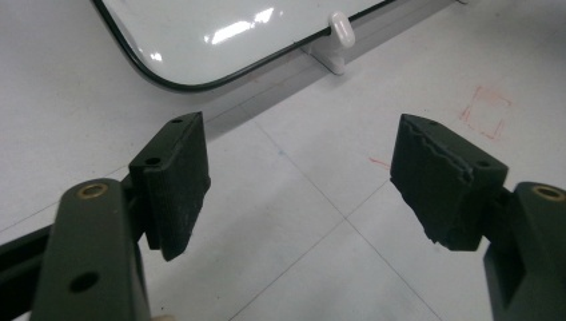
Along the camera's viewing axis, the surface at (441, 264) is one hundred forty-one millimetres out.
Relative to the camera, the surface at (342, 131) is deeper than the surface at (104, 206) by one hundred nine millimetres.
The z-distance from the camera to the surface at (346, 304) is one hundred twenty-seven millimetres.
